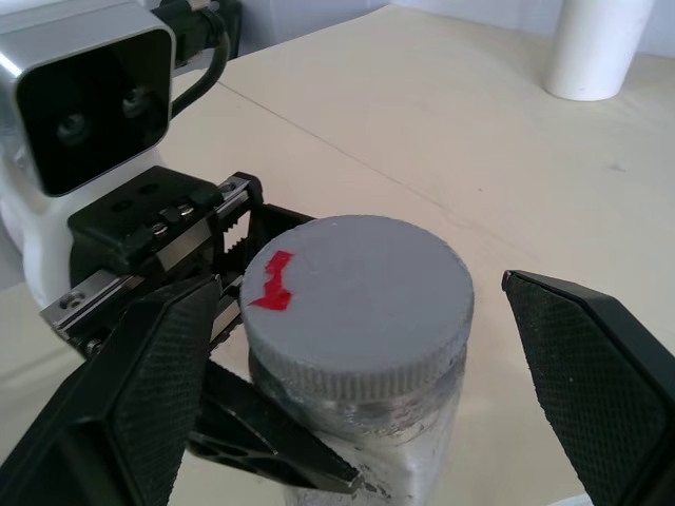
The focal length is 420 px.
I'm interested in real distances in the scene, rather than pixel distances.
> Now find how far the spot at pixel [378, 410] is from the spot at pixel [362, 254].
3.3 centimeters.
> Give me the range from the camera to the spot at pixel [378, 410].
8.1 centimeters.
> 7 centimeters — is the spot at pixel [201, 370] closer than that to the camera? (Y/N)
N.
